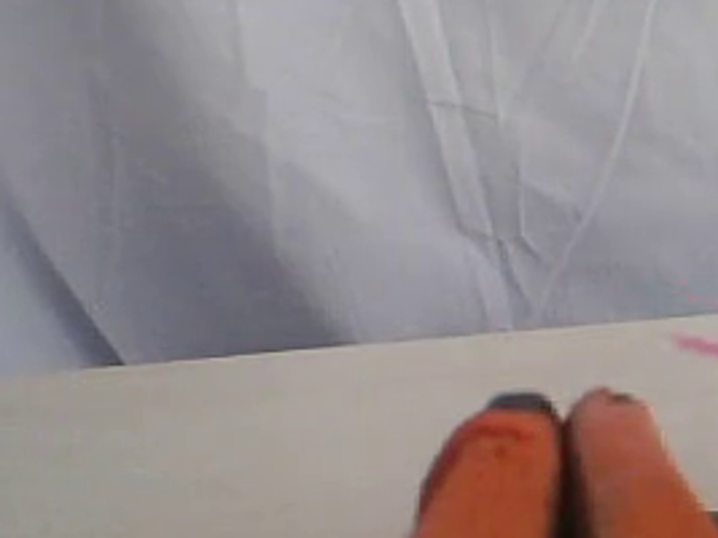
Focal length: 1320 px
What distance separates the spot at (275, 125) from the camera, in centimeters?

68.4 cm

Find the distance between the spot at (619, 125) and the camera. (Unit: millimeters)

685 mm

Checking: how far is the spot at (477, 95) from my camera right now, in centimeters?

67.8 cm

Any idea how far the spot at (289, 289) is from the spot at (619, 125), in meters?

0.196 m

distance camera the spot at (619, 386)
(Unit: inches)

23.4 in

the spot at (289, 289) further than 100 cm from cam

No

